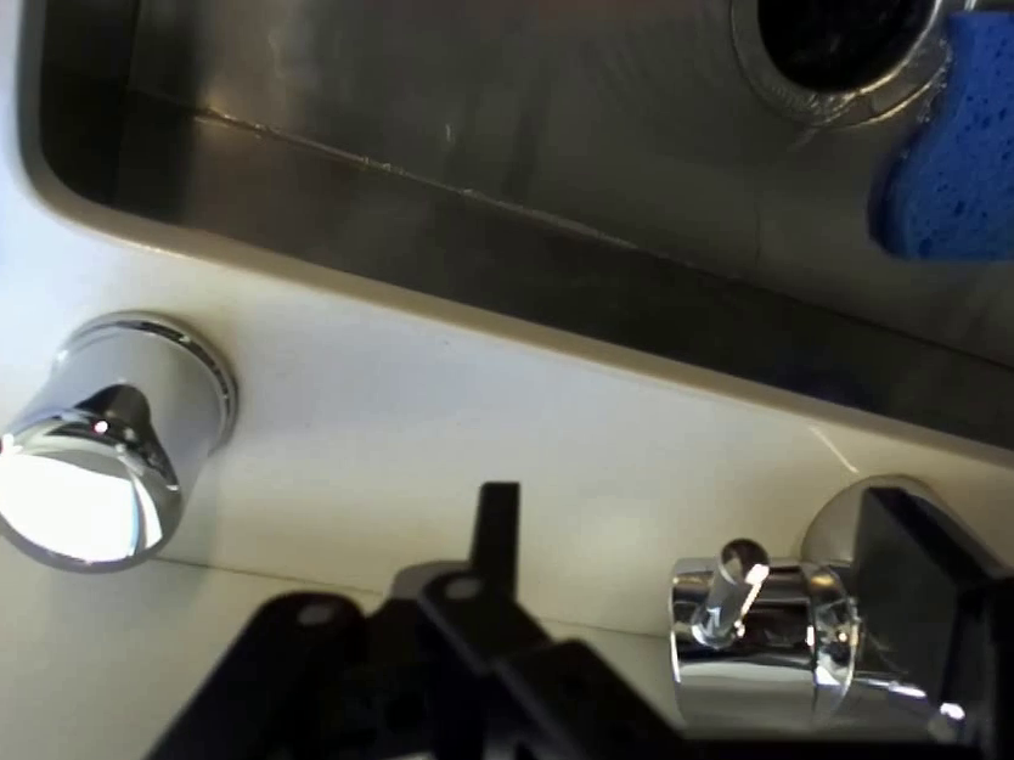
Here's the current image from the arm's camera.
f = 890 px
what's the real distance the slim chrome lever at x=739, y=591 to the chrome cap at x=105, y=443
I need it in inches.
Approximately 6.1 in
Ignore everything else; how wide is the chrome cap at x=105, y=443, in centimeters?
Approximately 3.9 cm
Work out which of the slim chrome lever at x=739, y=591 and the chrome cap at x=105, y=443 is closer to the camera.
The chrome cap
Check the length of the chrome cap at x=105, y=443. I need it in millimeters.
Approximately 69 mm
